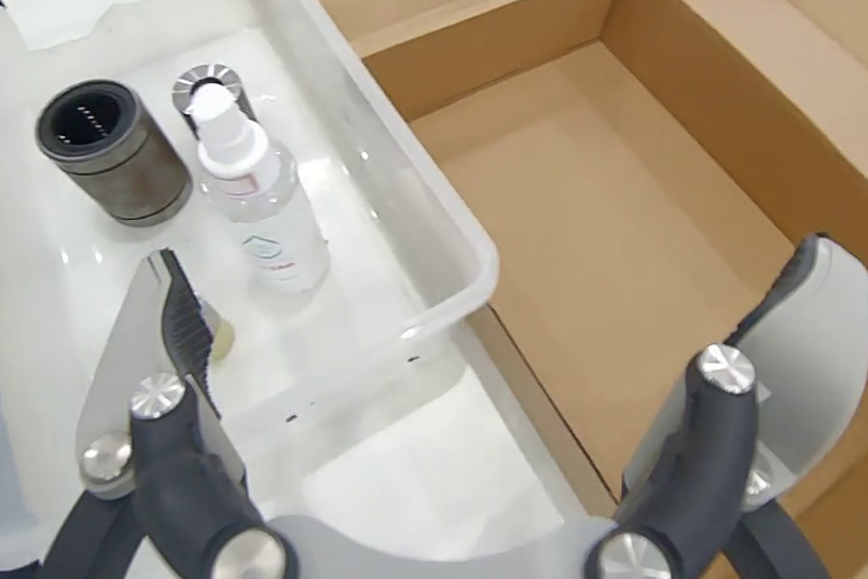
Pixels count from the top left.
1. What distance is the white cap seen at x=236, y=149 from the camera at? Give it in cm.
The camera is 18.4 cm from the white cap seen at x=236, y=149.
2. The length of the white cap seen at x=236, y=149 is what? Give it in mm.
Best guess, 41 mm.
